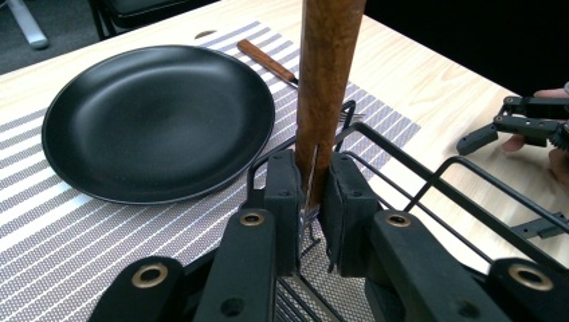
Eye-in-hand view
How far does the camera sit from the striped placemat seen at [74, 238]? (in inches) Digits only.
9

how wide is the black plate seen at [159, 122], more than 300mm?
No

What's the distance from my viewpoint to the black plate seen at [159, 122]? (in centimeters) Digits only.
29

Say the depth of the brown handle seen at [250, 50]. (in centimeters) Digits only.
38

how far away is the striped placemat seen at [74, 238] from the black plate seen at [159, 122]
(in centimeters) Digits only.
13

